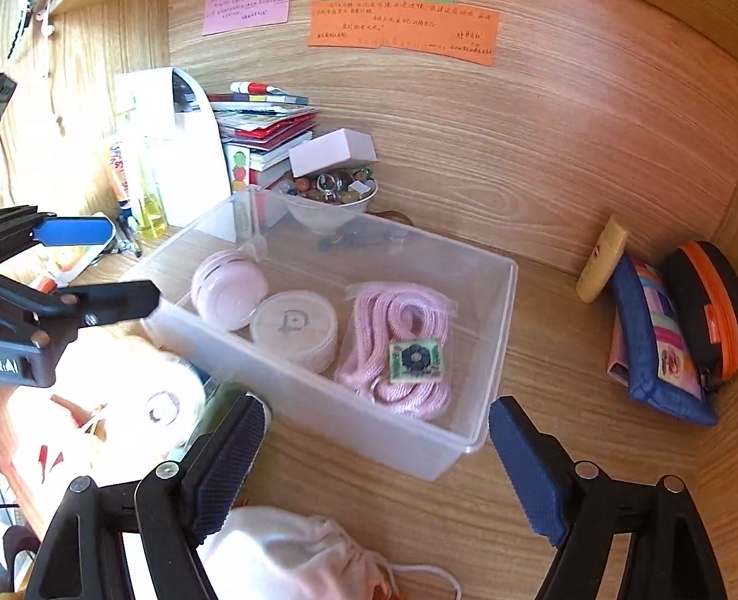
Who is nearer to the camera, the point at <433, 272> or the point at <538, 281>?
A: the point at <433, 272>
B: the point at <538, 281>
Answer:
A: the point at <433, 272>
Which sits closer to the camera, the point at <454, 262> or the point at <229, 546>, in this frame?
A: the point at <229, 546>
B: the point at <454, 262>
Answer:
A: the point at <229, 546>
Give the 3D distance separating the point at <408, 357> and the point at <454, 262>.
A: 95 millimeters
B: 24 millimeters
C: 48 millimeters
D: 190 millimeters
Answer:
A: 95 millimeters
What is the depth value of the point at <608, 229>?
A: 280 millimeters
B: 541 millimeters
C: 145 millimeters
Answer:
A: 280 millimeters
